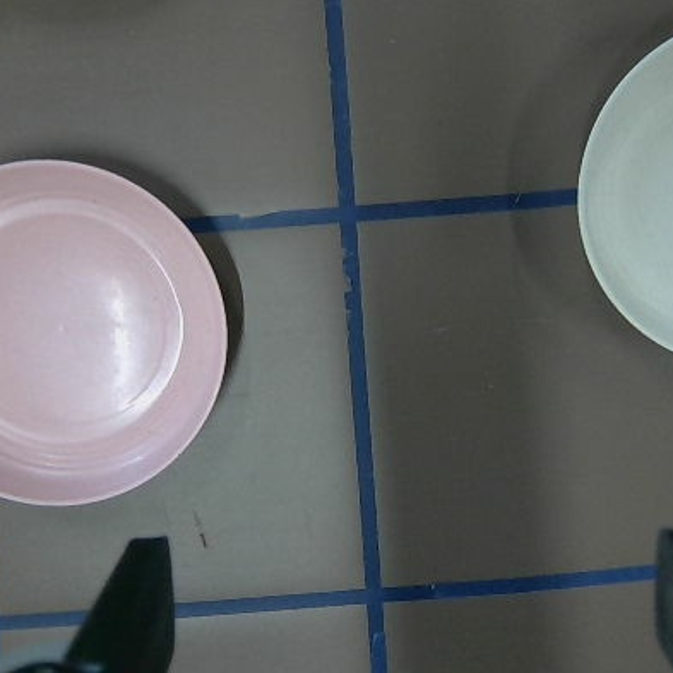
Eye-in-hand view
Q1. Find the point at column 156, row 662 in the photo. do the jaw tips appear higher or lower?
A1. Higher.

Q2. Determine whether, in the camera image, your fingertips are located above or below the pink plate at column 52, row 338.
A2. Below.

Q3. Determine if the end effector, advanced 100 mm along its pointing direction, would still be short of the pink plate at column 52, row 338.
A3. Yes.

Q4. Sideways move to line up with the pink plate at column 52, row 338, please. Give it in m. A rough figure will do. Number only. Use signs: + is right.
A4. -0.19

